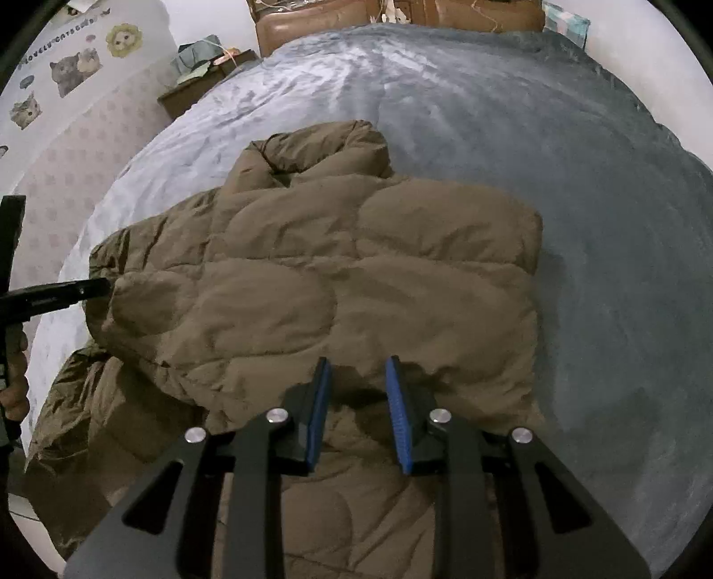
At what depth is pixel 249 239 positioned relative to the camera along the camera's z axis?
17.1 cm

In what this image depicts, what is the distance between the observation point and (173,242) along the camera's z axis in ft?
0.67

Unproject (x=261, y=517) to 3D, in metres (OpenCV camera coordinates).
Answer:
(-0.020, 0.046, 0.039)

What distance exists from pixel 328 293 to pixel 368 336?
3.2cm

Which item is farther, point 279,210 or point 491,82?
point 491,82

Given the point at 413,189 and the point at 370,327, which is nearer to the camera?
the point at 370,327

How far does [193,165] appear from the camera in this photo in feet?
1.43

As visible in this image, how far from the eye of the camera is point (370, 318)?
0.13 m

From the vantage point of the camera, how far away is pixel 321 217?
0.16 m

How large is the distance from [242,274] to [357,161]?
6.82 inches

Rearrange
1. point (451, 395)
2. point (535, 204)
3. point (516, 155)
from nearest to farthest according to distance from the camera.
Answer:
point (451, 395), point (535, 204), point (516, 155)

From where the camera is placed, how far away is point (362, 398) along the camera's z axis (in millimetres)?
124

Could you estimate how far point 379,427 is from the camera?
119 mm

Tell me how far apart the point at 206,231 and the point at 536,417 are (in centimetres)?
26.8

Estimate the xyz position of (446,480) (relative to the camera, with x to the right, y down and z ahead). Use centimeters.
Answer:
(2.1, 4.4, 5.1)

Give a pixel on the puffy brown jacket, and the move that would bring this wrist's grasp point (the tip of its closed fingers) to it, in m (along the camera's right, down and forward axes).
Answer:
(339, 284), offset (-0.011, -0.041, 0.016)

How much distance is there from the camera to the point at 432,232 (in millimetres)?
144

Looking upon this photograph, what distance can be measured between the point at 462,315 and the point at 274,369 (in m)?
0.10
